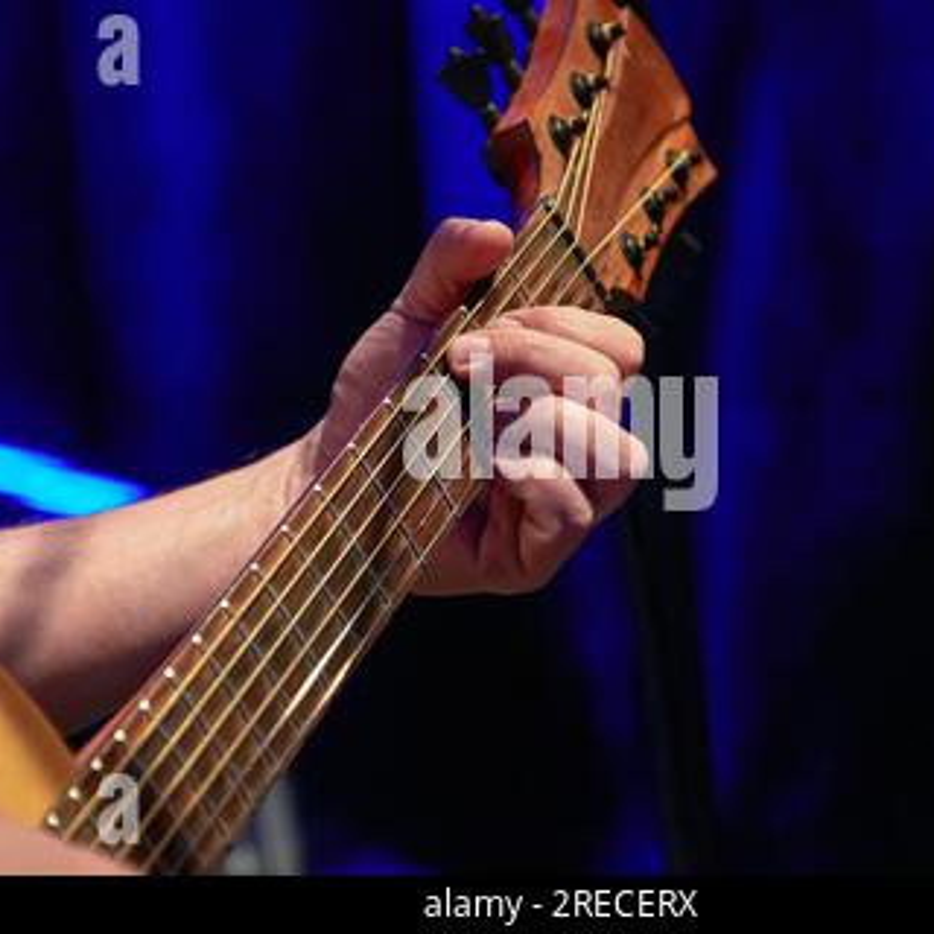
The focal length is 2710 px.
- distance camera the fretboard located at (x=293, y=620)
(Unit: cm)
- Maybe 115.5 centimetres.
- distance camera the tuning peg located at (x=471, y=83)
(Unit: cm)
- Maybe 132.3 centimetres.
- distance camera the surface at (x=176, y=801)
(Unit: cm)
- Maybe 108.4 centimetres.
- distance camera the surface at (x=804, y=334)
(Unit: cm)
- Maybe 161.4 centimetres.
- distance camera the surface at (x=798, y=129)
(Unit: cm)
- Maybe 161.4 centimetres.
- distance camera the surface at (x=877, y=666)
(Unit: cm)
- Maybe 162.4 centimetres.
